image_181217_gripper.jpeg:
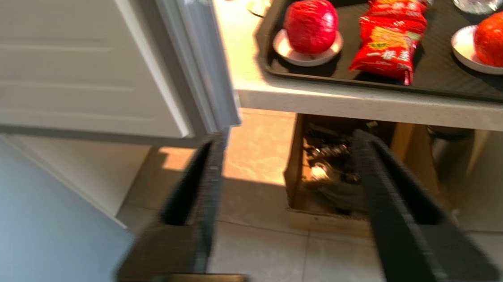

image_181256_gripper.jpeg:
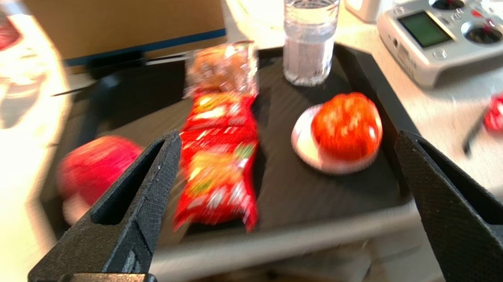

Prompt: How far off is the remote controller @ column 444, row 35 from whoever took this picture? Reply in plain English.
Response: It's about 39.6 cm away.

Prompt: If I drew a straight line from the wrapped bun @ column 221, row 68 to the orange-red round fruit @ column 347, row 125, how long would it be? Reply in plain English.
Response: Around 19.0 cm.

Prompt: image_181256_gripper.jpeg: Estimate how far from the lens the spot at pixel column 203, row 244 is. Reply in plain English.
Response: I'd say 30.0 cm.

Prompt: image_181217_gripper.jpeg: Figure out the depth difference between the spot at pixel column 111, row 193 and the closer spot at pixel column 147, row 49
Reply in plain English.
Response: Depth difference is 79.0 cm.

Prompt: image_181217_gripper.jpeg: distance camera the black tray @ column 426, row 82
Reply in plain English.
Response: The camera is 39.5 cm from the black tray @ column 426, row 82.

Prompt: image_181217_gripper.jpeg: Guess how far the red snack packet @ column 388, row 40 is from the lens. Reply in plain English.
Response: I'd estimate 39.4 cm.

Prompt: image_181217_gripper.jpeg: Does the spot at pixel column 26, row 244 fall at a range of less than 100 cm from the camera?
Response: Yes

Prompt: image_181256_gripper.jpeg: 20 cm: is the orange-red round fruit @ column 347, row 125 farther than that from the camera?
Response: Yes

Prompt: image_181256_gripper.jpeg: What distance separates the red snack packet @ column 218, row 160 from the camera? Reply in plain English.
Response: Approximately 32.1 cm.

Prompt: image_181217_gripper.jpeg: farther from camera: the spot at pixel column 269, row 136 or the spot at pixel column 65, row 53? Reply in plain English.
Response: The spot at pixel column 269, row 136 sits farther back.

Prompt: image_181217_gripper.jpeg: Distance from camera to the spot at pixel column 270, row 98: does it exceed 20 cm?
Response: Yes

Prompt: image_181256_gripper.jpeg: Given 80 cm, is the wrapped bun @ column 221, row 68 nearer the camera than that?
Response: Yes

